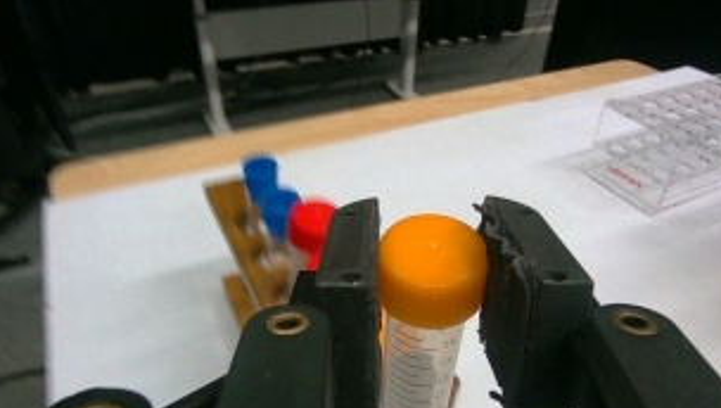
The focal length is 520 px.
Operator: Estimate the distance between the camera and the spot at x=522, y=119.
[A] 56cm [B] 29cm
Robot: A
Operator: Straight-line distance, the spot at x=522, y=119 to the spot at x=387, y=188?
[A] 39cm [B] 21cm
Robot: B
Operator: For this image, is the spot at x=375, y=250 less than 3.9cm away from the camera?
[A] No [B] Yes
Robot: A
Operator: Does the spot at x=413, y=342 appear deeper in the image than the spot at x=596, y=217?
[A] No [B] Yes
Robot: A
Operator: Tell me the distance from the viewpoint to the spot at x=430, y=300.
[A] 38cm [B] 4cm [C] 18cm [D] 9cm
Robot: D
